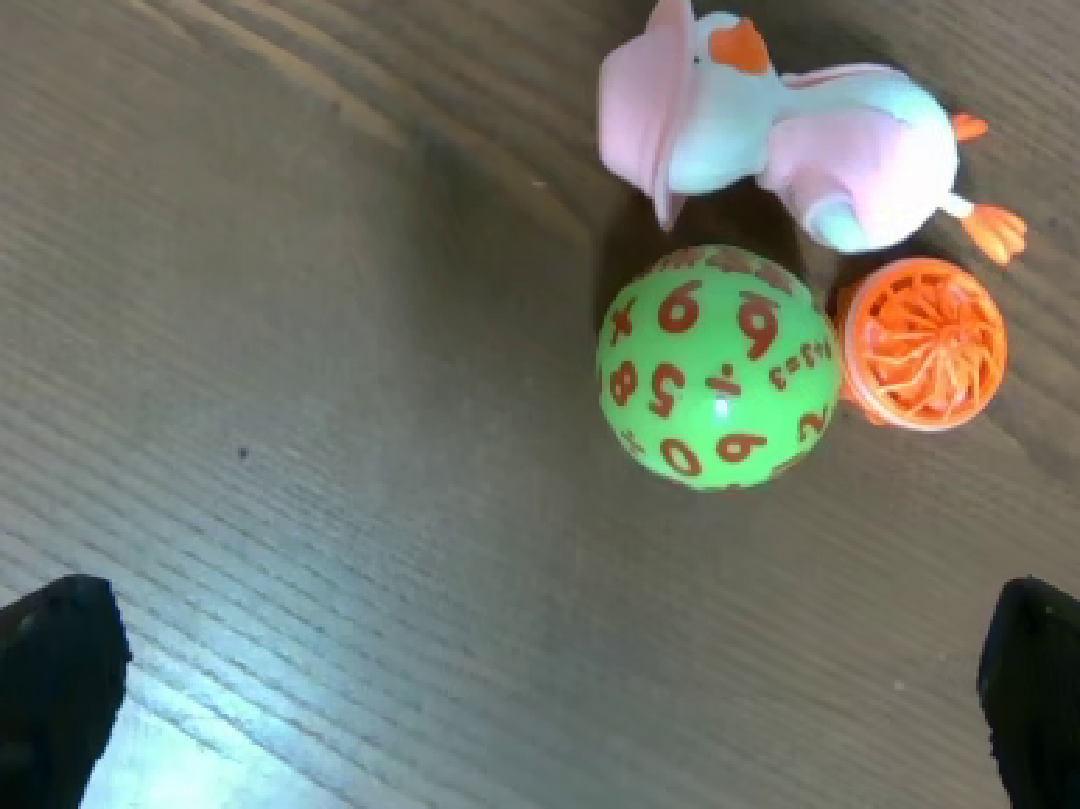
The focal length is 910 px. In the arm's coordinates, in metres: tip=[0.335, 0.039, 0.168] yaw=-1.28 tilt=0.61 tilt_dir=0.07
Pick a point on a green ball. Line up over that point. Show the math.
Green ball: at (714, 359)
Where the gripper would land: (441, 499)
Offset right in the picture ≈ 0.061 m
Offset up in the picture ≈ 0.038 m
Picture right, in the arm's axes = (cos(yaw), sin(yaw)) = (cos(-1.28), sin(-1.28)) = (0.287, -0.958)
Picture up, in the arm's axes = (-sin(yaw), cos(yaw)) = (0.958, 0.287)
Move = offset right * picture right + offset up * picture up = 0.061 * (0.287, -0.958) + 0.038 * (0.958, 0.287) = (0.054, -0.048) m
Target = tip + move = (0.335, 0.039) + (0.054, -0.048) = (0.389, -0.009) m
Distance to move = sqrt(0.054^2 + (-0.048)^2) = 0.072 m
Lined up to begin with (within 0.02 m)? 0.072 >= 0.02, so no
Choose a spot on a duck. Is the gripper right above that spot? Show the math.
Duck: at (840, 135)
Where the gripper would land: (441, 499)
Offset right in the picture ≈ 0.104 m
Offset up in the picture ≈ 0.101 m
Picture right, in the arm's axes = (cos(yaw), sin(yaw)) = (cos(-1.28), sin(-1.28)) = (0.287, -0.958)
Picture up, in the arm's axes = (-sin(yaw), cos(yaw)) = (0.958, 0.287)
Move = offset right * picture right + offset up * picture up = 0.104 * (0.287, -0.958) + 0.101 * (0.958, 0.287) = (0.127, -0.071) m
Target = tip + move = (0.335, 0.039) + (0.127, -0.071) = (0.462, -0.032) m
Distance to move = sqrt(0.127^2 + (-0.071)^2) = 0.145 m
Lined up (within 0.02 m)? 0.145 >= 0.02, so no
